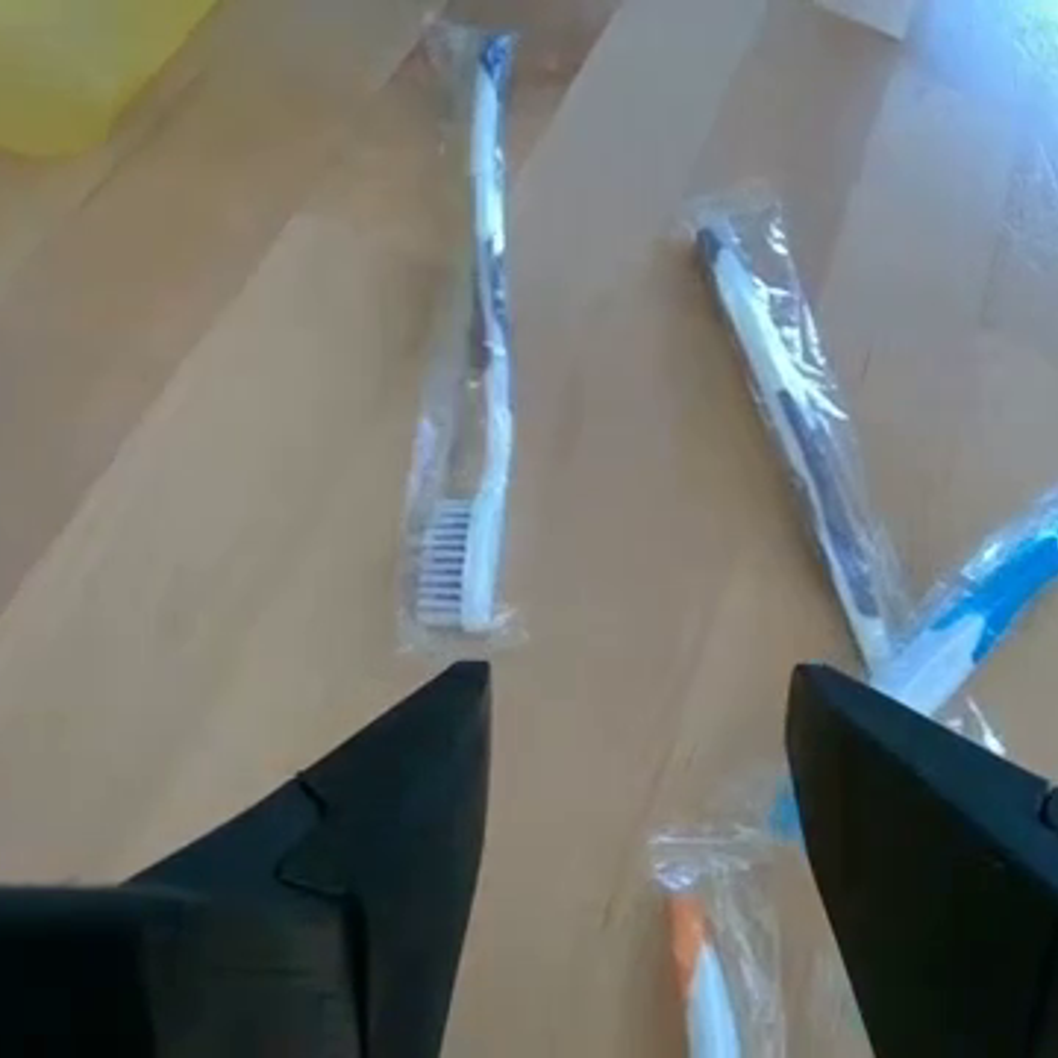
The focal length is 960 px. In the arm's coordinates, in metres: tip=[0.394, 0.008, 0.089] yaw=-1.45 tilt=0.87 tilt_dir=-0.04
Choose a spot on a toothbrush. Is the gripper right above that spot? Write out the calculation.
Toothbrush: at (459, 556)
Where the gripper would land: (515, 856)
Error right in the picture ≈ -0.015 m
Error up in the picture ≈ 0.062 m
Picture right, in the arm's axes = (cos(yaw), sin(yaw)) = (cos(-1.45), sin(-1.45)) = (0.121, -0.993)
Picture up, in the arm's axes = (-sin(yaw), cos(yaw)) = (0.993, 0.121)
Move = error right × picture right + error up × picture up = -0.015 × (0.121, -0.993) + 0.062 × (0.993, 0.121) = (0.060, 0.022) m
New position = tip + move = (0.394, 0.008) + (0.060, 0.022) = (0.454, 0.030) m
Length of the move = √(0.060² + 0.022²) = 0.064 m
Lined up (within 0.02 m)? 0.064 ≥ 0.02, so no
